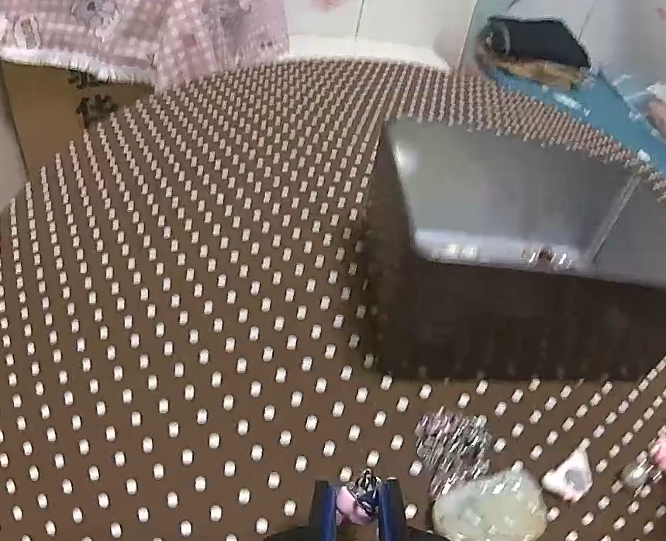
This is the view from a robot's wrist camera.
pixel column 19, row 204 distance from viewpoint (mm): 262
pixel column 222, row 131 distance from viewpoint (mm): 329
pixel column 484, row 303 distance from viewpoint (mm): 159
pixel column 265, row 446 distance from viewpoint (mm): 166
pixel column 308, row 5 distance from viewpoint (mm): 1460
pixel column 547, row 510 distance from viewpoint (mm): 155
